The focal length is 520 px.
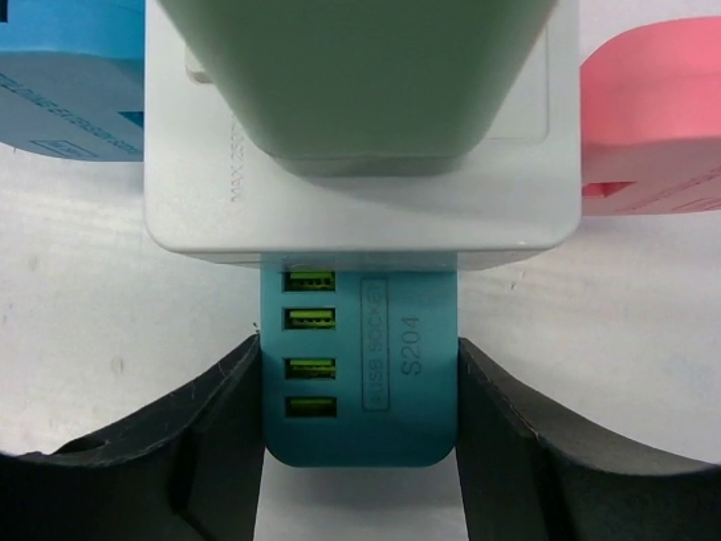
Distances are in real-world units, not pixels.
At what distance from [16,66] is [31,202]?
8.2 cm

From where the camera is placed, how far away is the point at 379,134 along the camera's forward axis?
6.8cm

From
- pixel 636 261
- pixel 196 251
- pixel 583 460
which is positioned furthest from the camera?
pixel 636 261

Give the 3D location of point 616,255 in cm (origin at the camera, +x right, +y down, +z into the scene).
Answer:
(7.8, -0.5, 15.7)

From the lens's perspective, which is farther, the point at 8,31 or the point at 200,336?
the point at 200,336

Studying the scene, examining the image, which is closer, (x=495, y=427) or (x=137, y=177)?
(x=495, y=427)

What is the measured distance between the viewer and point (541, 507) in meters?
0.070

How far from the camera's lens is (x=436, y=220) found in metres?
0.084

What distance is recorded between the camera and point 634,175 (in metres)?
0.109

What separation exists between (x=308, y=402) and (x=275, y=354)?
0.046 ft

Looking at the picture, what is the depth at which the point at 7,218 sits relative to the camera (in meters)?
0.163

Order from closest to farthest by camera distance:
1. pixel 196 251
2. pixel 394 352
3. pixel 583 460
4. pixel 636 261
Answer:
1. pixel 583 460
2. pixel 196 251
3. pixel 394 352
4. pixel 636 261

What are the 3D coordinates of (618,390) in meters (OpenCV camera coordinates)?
(0.078, 0.036, 0.155)

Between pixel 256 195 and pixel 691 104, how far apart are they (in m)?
0.077

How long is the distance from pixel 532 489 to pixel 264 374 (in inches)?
2.90

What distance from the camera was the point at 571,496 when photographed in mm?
60

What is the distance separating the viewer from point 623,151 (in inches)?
3.79

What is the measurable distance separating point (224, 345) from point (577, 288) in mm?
109

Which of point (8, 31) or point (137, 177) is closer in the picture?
point (8, 31)

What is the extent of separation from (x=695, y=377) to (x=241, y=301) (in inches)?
5.50

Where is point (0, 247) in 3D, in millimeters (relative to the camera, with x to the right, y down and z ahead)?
(-112, -7, 162)

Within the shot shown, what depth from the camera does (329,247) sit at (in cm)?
8.5

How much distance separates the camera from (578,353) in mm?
156
